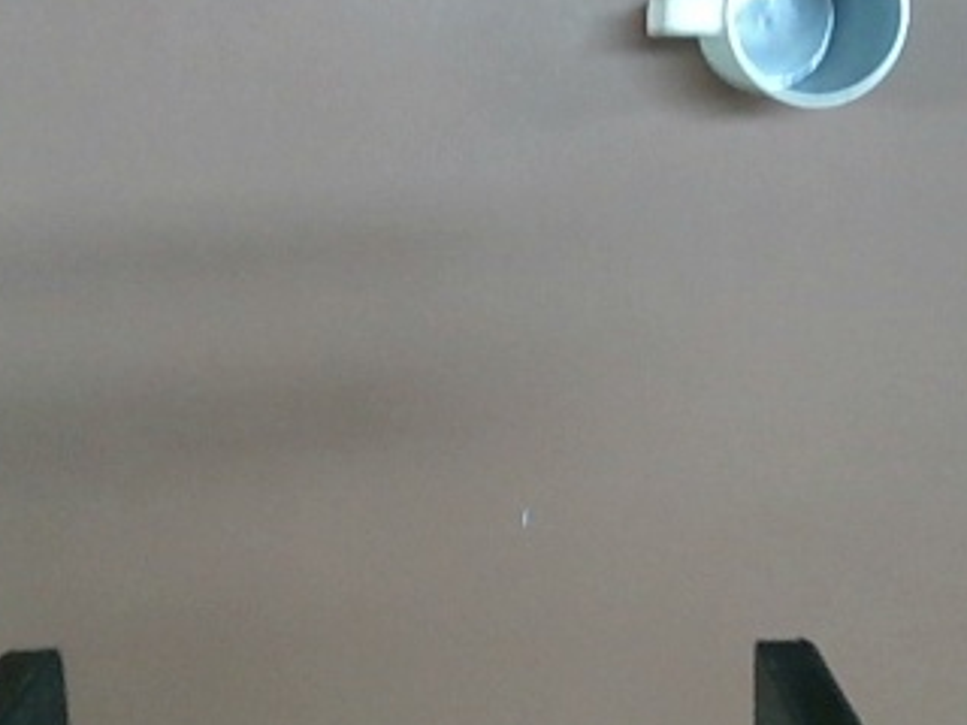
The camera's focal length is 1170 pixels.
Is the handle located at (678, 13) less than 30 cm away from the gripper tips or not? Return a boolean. False
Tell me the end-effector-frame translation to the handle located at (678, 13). Right by 10.1 cm, up by 11.9 cm and forward by 40.1 cm
